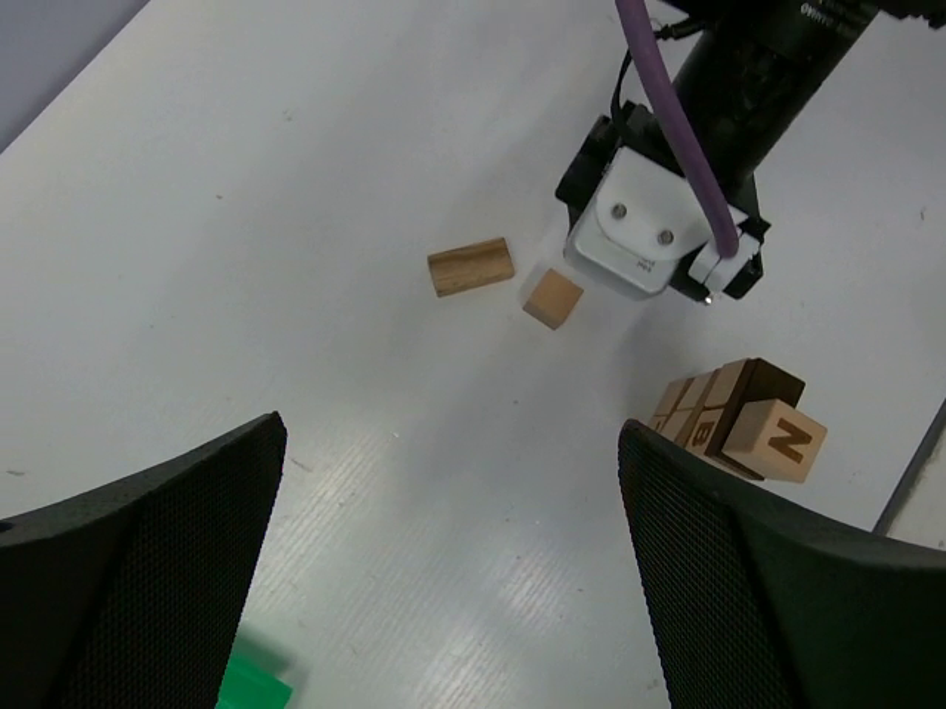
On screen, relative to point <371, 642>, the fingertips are higher.
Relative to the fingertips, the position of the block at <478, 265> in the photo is higher.
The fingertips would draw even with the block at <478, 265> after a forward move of 24.4cm.
